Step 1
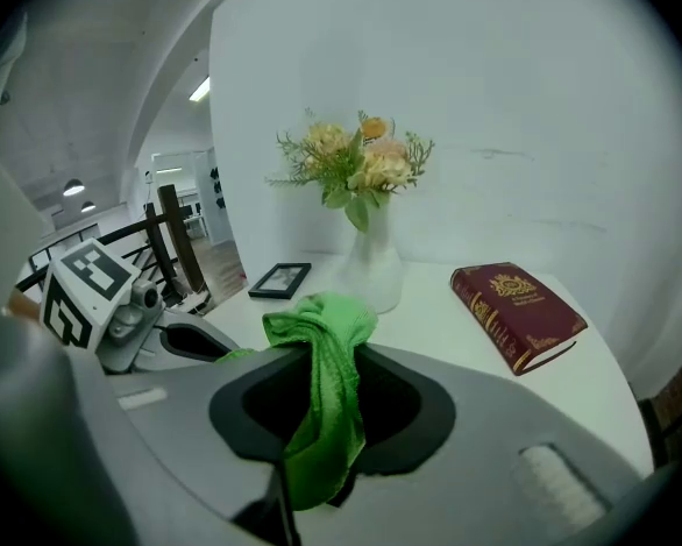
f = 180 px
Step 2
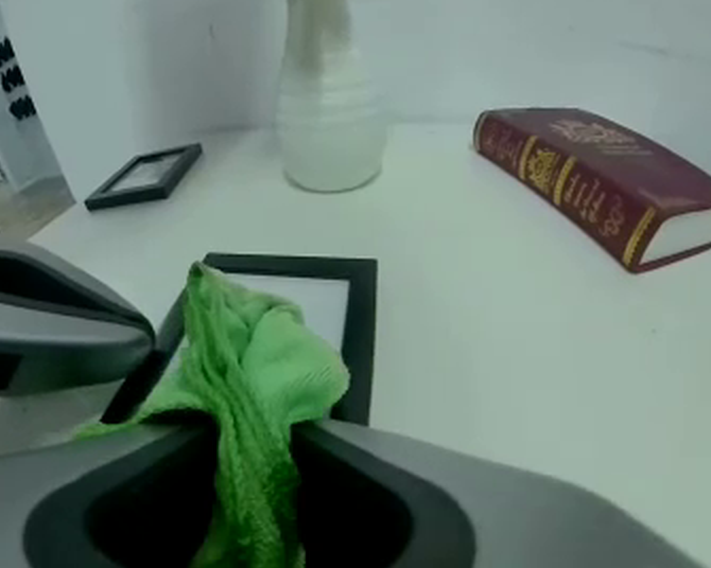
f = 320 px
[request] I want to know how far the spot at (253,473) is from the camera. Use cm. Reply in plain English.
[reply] Approximately 8.5 cm.
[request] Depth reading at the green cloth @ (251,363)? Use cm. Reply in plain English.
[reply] Its depth is about 10.2 cm.
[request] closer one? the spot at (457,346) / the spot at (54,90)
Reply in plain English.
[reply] The spot at (457,346).
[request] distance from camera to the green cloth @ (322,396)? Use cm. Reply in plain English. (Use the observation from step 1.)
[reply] 8.7 cm or so.
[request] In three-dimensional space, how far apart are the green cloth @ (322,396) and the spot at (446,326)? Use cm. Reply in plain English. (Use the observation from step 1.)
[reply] The distance is about 25.2 cm.
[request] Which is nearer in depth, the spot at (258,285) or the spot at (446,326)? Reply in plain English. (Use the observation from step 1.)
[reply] the spot at (446,326)
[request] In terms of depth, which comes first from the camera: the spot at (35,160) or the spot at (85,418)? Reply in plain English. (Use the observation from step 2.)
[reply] The spot at (85,418), by the look of it.
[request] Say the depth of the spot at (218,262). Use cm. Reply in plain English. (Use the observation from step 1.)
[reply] It's 283.1 cm away.
